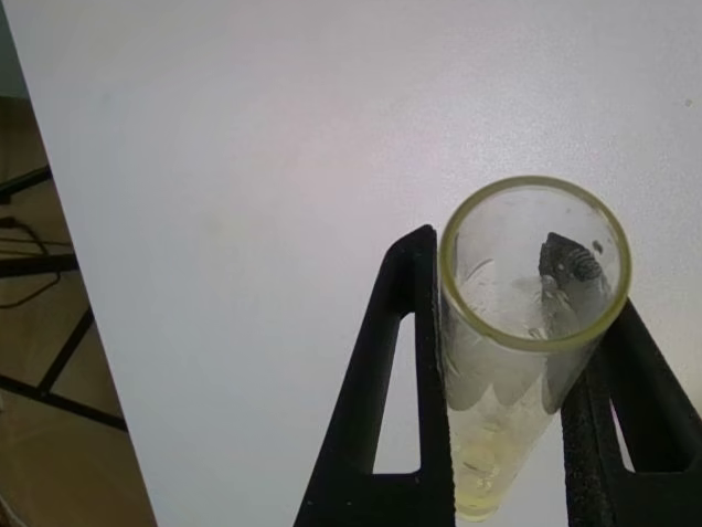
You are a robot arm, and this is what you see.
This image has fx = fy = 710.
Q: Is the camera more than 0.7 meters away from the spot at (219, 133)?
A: No.
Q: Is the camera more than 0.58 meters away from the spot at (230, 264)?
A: No.
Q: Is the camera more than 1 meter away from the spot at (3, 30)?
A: No.
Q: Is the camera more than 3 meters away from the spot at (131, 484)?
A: No.
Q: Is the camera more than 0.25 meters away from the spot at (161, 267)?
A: Yes.
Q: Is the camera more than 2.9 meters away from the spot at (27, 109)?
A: No.
